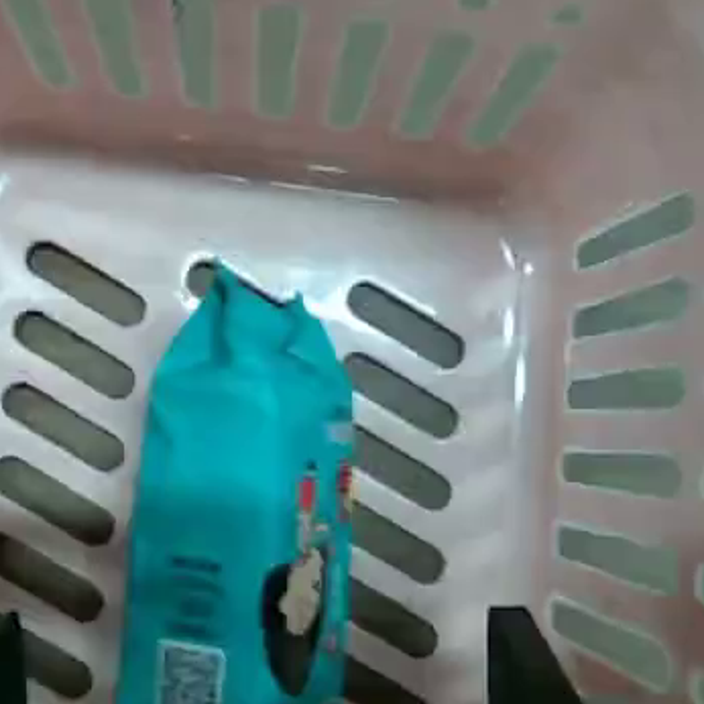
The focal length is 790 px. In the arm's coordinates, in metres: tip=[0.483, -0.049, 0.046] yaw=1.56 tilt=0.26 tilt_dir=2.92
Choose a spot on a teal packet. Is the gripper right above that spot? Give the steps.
Teal packet: at (232, 562)
Going straight down, the gripper lands at: (263, 615)
Offset right in the image ≈ -0.005 m
Offset up in the image ≈ 0.012 m
Image right, in the arm's axes = (cos(yaw), sin(yaw)) = (cos(1.56), sin(1.56)) = (0.011, 1.000)
Image up, in the arm's axes = (-sin(yaw), cos(yaw)) = (-1.000, 0.011)
Move = offset right · image right + offset up · image up = -0.005 · (0.011, 1.000) + 0.012 · (-1.000, 0.011) = (-0.012, -0.005) m
New position = tip + move = (0.483, -0.049) + (-0.012, -0.005) = (0.471, -0.054) m
Length of the move = √((-0.012)² + (-0.005)²) = 0.013 m
Lined up (within 0.02 m)? 0.013 < 0.02, so yes
